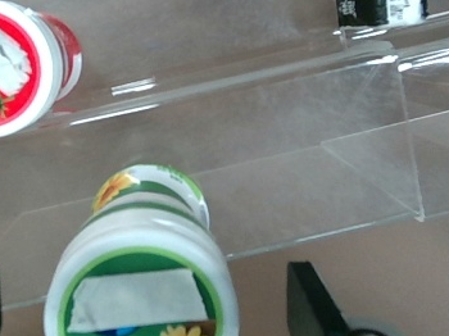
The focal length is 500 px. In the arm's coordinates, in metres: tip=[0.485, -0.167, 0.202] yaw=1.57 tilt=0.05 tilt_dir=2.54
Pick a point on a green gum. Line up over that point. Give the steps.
Green gum: pixel (141, 308)
Going straight down, the gripper lands at: (145, 267)
Gap right in the picture ~ -0.001 m
Gap up in the picture ~ -0.001 m
Picture right, in the arm's axes = (cos(yaw), sin(yaw)) = (cos(1.57), sin(1.57)) = (0.001, 1.000)
Picture up, in the arm's axes = (-sin(yaw), cos(yaw)) = (-1.000, 0.001)
Move = gap right * picture right + gap up * picture up = -0.001 * (0.001, 1.000) + (-0.001) * (-1.000, 0.001) = (0.001, -0.001) m
New position = tip + move = (0.485, -0.167) + (0.001, -0.001) = (0.486, -0.168) m
Length of the move = sqrt(0.001**2 + (-0.001)**2) = 0.001 m
Lined up already (within 0.02 m)? 0.001 < 0.02, so yes
